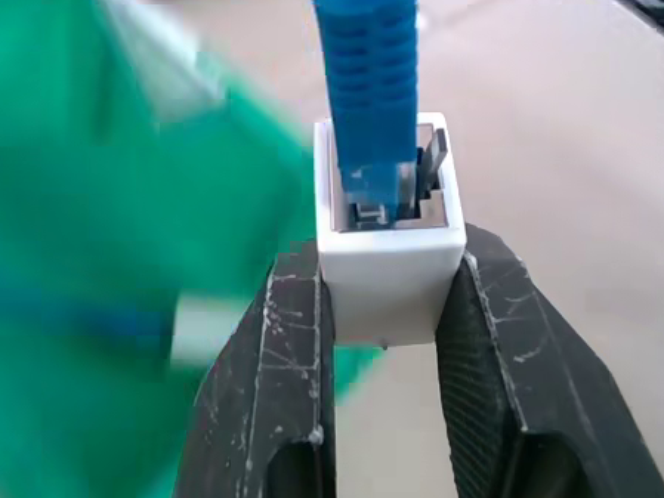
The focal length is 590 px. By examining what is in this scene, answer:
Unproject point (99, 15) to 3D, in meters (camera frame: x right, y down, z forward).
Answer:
(-0.087, -0.087, 0.212)

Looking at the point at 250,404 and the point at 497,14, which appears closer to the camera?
the point at 250,404

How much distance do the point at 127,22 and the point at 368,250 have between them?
173mm

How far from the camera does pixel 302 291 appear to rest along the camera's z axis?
7.7cm

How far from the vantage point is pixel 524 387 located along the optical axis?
0.062 meters

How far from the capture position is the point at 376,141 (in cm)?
6.9

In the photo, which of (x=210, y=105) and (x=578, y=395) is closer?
(x=578, y=395)

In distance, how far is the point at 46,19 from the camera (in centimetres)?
20.4

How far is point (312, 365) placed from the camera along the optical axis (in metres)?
0.065

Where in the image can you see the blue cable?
(363,27)

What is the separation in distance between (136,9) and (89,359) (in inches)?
4.82

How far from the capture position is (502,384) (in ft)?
0.204

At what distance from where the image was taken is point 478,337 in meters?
0.068

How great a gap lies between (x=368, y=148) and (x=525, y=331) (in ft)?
0.091

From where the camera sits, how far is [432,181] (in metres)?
0.080

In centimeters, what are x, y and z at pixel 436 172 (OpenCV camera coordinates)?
(1.4, -1.0, 7.9)

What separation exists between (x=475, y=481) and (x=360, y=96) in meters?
0.046

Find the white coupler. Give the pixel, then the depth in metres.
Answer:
(389,263), 0.078 metres

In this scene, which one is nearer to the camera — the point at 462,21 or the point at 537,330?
the point at 537,330
